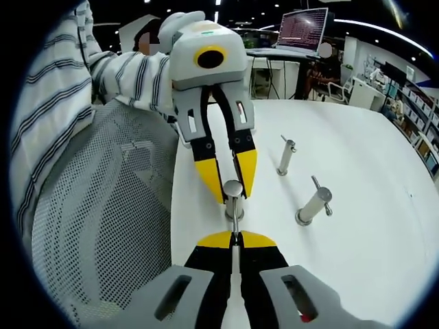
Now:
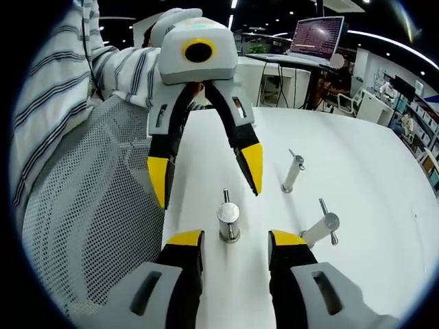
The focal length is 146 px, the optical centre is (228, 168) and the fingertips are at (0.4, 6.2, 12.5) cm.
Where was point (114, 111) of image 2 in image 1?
[114, 114]
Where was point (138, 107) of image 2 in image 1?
[140, 111]
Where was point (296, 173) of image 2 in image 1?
[289, 156]
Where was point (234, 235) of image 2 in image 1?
[239, 215]
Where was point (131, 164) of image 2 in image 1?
[135, 163]
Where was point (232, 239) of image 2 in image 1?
[236, 218]
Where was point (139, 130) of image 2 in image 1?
[139, 131]
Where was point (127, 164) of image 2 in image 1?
[131, 163]
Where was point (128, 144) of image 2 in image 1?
[131, 144]
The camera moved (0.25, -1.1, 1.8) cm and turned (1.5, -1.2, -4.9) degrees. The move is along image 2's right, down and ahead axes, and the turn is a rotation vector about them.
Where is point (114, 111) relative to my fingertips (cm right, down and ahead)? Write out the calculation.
Same point in image 1: (114, 114)
Lens distortion: too large to triangulate
Estimated depth ≈ 17.3 cm
Right of the camera ≈ -19.0 cm
Down from the camera ≈ -9.5 cm
Offset = (right, down, depth) - fingertips = (-19.0, -9.5, 17.3) - (0.4, 6.2, 12.5) = (-19.4, -15.7, 4.8) cm
If I closed now, would that point be between the fingertips? no
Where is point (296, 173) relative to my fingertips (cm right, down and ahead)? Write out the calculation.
Same point in image 1: (289, 156)
Lens distortion: small
Corrected for the turn = (289, 156) rotated by (-1.5, 1.2, 4.9) degrees = (293, 165)
Shift in y = 165 - 173 = -8 px, too small to triangulate
Estimated depth ≈ 17.5 cm
Right of the camera ≈ 8.8 cm
Down from the camera ≈ 0.7 cm
Offset = (right, down, depth) - fingertips = (8.8, 0.7, 17.5) - (0.4, 6.2, 12.5) = (8.4, -5.5, 5.0) cm
If I closed now, would that point be between the fingertips? no
